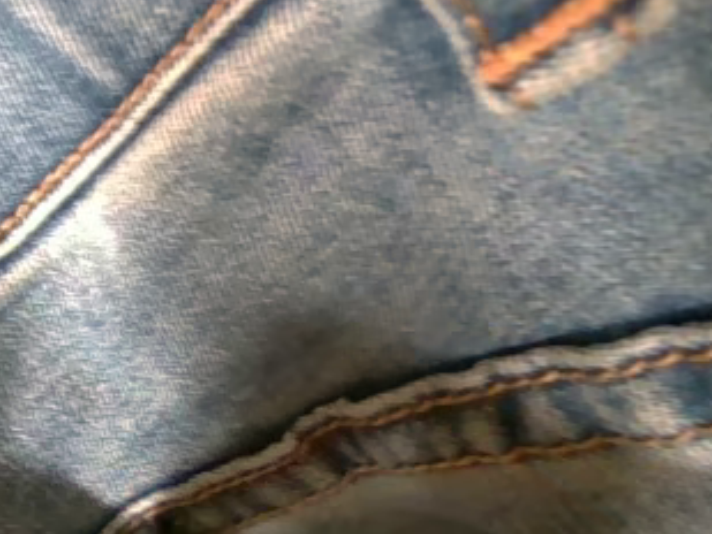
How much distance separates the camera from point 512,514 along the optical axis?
0.263 ft

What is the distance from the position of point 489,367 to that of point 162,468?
0.130 ft

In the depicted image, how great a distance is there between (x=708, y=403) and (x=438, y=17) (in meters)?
0.044

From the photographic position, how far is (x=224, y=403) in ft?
0.271

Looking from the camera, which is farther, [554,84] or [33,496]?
[33,496]

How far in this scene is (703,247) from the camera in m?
0.069

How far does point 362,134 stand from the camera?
7.2cm

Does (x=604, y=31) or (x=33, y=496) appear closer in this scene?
(x=604, y=31)

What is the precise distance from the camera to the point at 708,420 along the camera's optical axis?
0.072 m

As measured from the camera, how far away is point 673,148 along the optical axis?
0.067 metres

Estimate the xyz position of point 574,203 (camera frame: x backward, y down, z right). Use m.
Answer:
(-0.070, -0.006, 0.020)

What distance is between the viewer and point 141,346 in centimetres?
8.1

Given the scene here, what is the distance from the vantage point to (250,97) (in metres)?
0.073

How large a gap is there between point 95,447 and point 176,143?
3.7 cm

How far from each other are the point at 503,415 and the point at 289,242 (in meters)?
0.028

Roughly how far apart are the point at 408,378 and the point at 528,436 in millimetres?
14

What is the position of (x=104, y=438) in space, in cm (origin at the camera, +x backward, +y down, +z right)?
(-8.6, 2.0, -2.9)

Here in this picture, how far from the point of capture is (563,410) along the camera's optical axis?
0.075 m

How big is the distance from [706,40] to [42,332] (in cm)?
7.2

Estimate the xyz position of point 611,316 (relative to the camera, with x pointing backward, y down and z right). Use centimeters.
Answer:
(-7.2, 0.5, 2.5)
